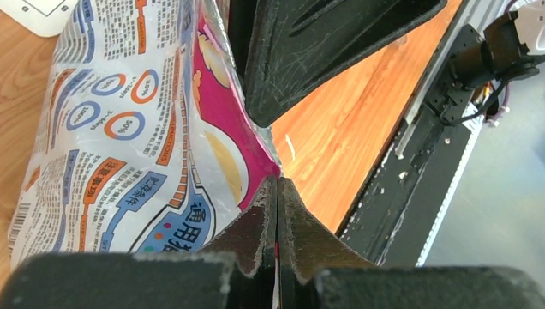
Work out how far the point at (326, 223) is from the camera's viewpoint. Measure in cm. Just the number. 46.5
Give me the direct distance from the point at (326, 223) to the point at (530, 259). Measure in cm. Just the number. 38.9
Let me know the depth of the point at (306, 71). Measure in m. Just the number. 0.133
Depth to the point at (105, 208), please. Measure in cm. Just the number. 18.2
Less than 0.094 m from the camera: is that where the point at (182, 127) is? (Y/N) N
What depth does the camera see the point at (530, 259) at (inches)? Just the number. 23.6
